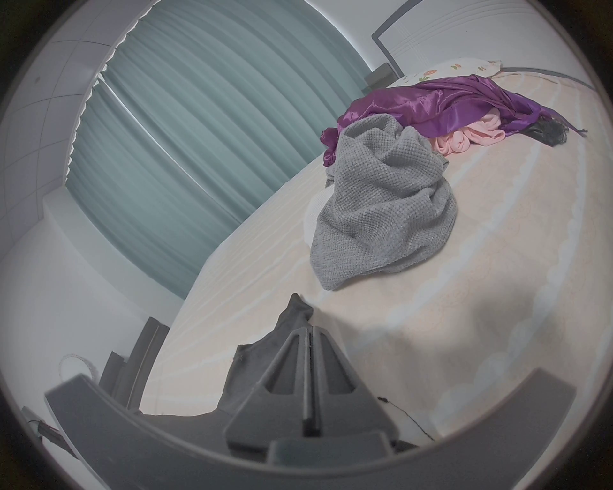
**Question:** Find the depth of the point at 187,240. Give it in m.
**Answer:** 1.573 metres

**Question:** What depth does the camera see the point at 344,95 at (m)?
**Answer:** 1.034 metres

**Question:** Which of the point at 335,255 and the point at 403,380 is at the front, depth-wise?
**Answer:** the point at 403,380

